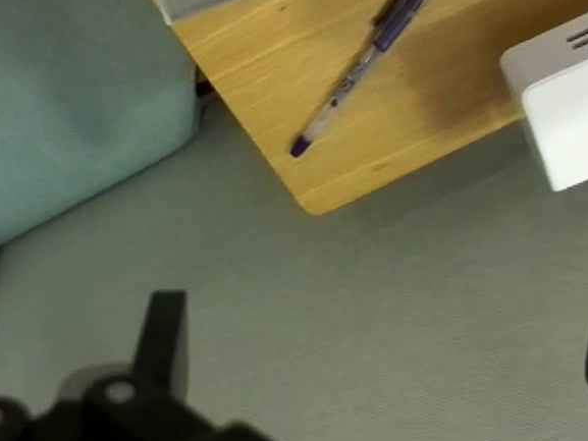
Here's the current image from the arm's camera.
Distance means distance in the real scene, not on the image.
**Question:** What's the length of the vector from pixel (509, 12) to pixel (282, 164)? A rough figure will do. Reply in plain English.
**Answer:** Estimated: 16 centimetres.

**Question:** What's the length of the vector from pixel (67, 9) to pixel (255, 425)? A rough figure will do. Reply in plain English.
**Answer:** Estimated: 43 centimetres.

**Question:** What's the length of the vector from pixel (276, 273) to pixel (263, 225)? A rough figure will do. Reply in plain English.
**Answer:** Estimated: 7 centimetres.

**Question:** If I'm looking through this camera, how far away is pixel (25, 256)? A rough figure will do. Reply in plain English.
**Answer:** Depth: 88 centimetres.

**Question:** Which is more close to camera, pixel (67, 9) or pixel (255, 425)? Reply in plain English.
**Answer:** Looks like pixel (255, 425).

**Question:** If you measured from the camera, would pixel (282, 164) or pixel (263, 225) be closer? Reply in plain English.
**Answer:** Pixel (282, 164) is nearer.

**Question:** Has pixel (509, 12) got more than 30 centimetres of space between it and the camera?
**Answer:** yes

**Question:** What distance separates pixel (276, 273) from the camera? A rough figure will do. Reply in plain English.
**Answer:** About 64 centimetres.

